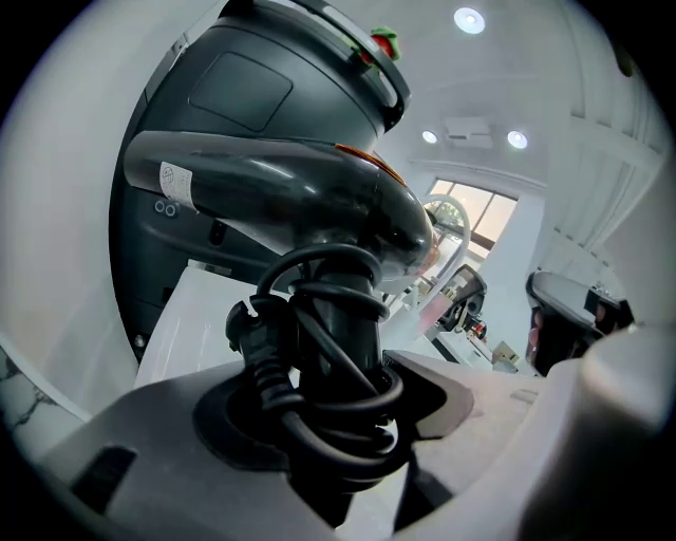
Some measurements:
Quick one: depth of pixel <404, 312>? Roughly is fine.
Around 14 in.
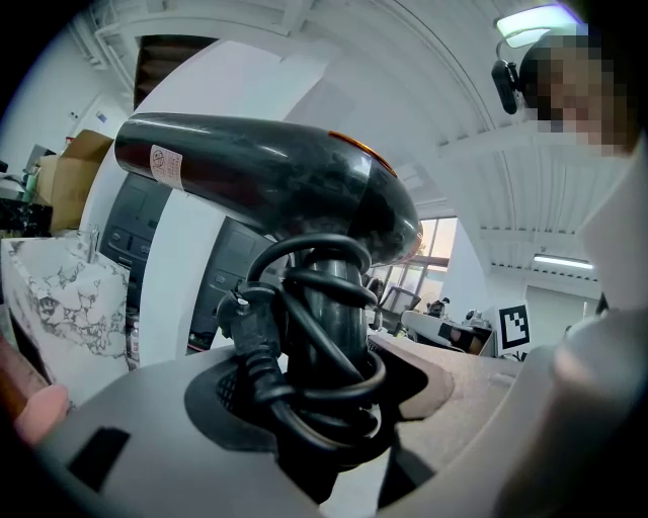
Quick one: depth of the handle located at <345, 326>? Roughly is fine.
Around 3 in.
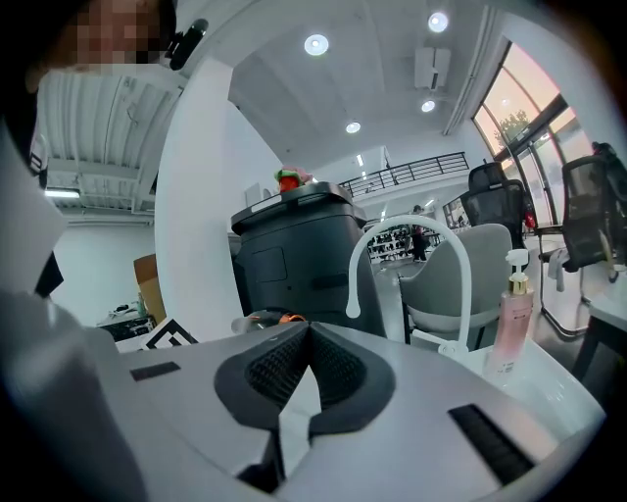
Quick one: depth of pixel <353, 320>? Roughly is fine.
Around 18 in.
